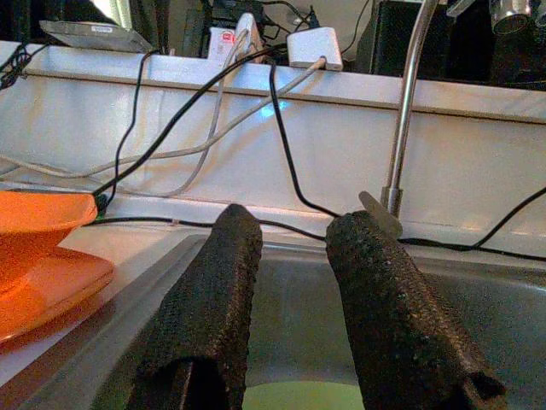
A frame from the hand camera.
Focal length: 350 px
The spot at (397, 319) — depth?
Answer:
Around 6.3 cm
I'm wondering how far the spot at (227, 61) is from the spot at (155, 148).
Answer:
Around 15.3 cm
Work out how far the spot at (466, 169) is from the camera's viewpoint.
Answer:
Around 49.4 cm
Which of the spot at (241, 324) or the spot at (155, 148) is the shorter distance from the camera?
Answer:
The spot at (241, 324)
If you measured straight from the spot at (269, 154) to the spot at (466, 169) with a ruler, what would you get?
Answer:
Around 29.0 cm
Of the spot at (101, 274) and the spot at (269, 154), which sits deeper in the scene?
Answer:
The spot at (269, 154)
Camera distance of the spot at (227, 61)?
Answer:
Around 45.9 cm
